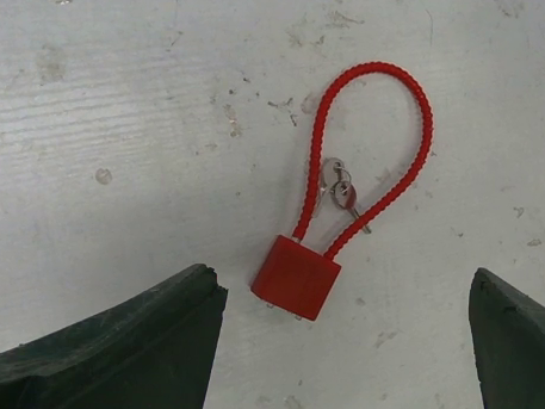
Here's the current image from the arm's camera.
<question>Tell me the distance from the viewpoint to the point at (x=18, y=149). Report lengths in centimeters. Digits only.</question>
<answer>23.0</answer>
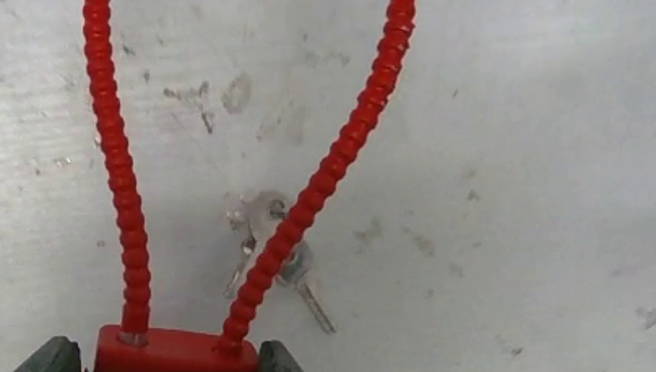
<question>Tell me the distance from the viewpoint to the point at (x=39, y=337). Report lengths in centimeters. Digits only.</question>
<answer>18.5</answer>
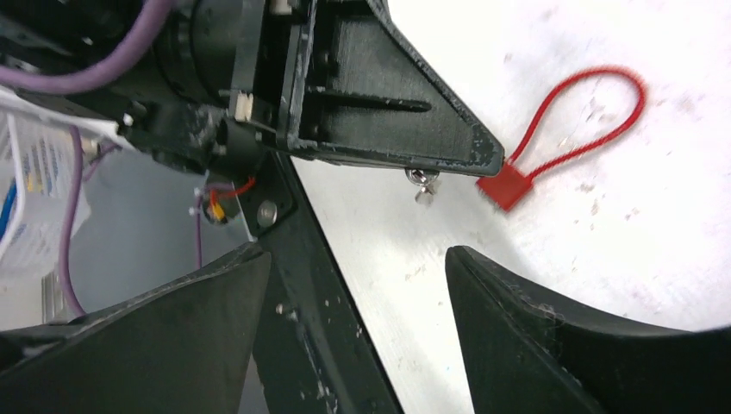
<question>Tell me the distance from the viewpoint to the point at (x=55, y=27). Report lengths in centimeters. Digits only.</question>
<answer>14.2</answer>
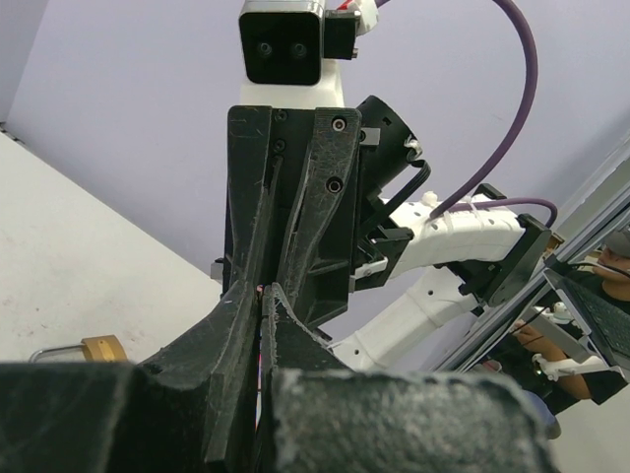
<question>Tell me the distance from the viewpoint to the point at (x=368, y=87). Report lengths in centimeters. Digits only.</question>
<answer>78.4</answer>
